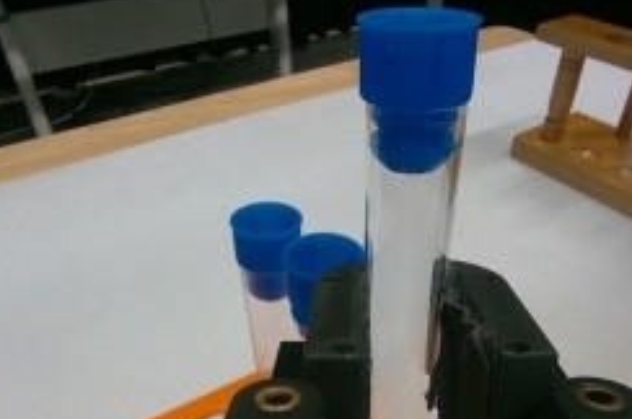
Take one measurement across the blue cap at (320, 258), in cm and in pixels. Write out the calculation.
True size ~ 1.5 cm
Opposite edges: (287, 297), (340, 237)
Size in the image = sqrt((340 - 287)**2 + (297 - 237)**2) = 80 px
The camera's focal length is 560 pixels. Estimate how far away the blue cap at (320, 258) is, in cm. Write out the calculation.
Distance = focal length * true size / size in the image = 560 * 1.5 / 80 = 10.5 cm
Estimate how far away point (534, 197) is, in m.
0.343
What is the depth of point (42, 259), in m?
0.297
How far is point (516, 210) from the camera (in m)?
0.333
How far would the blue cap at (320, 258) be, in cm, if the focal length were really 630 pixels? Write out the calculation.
Distance = focal length * true size / size in the image = 630 * 1.5 / 80 = 11.8 cm
